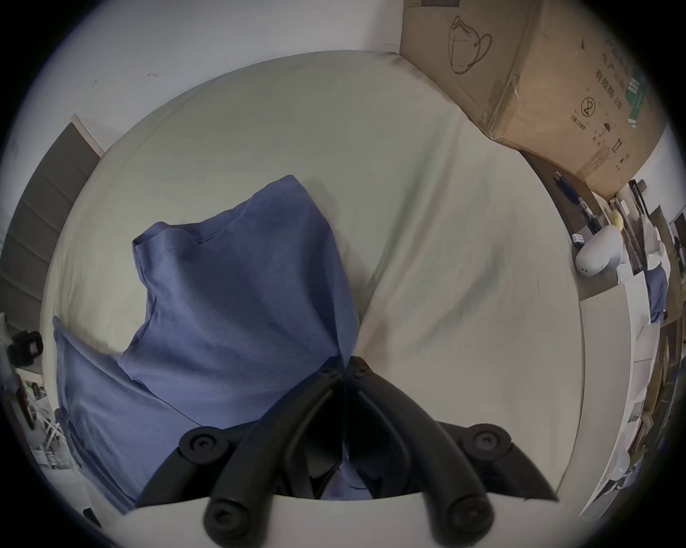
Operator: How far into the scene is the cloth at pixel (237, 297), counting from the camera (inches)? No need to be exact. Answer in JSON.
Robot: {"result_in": 5}
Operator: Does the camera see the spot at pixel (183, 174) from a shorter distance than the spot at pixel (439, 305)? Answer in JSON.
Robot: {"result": false}
